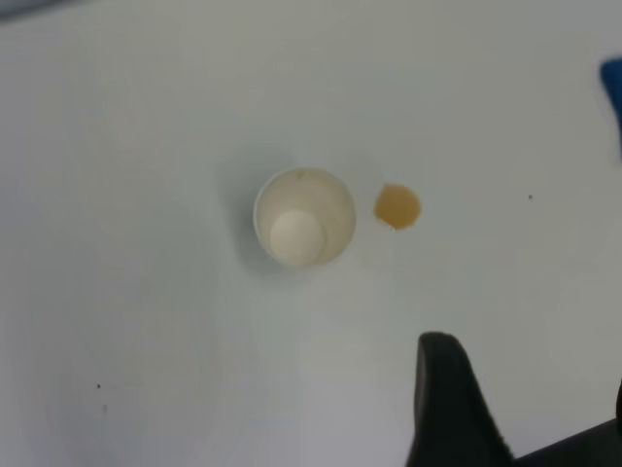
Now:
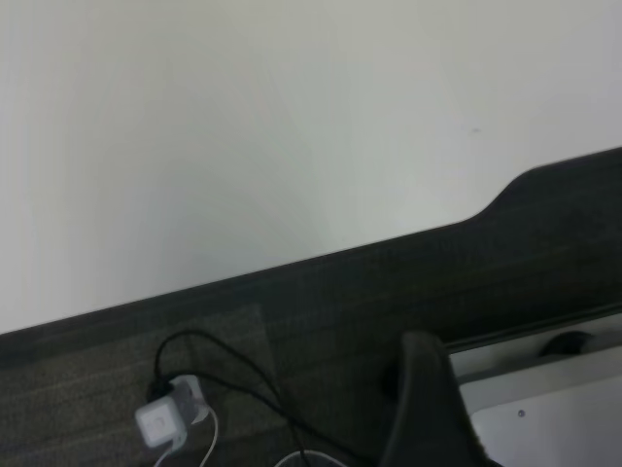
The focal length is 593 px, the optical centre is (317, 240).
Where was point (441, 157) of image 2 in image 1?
out of view
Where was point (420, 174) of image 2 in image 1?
out of view
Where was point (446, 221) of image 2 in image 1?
out of view
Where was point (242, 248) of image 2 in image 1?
out of view
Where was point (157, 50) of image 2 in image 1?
[101, 452]
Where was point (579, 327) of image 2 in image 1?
out of view
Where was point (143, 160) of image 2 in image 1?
out of view
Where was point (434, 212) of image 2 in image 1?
out of view
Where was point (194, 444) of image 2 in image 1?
out of view
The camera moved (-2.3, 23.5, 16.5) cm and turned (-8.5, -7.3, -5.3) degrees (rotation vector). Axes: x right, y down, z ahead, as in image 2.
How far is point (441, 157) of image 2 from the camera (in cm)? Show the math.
Match in image 1: out of view, so can't triangulate
Estimated depth ≈ 43.6 cm
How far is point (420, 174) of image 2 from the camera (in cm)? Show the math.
Match in image 1: out of view, so can't triangulate
Estimated depth ≈ 43.6 cm
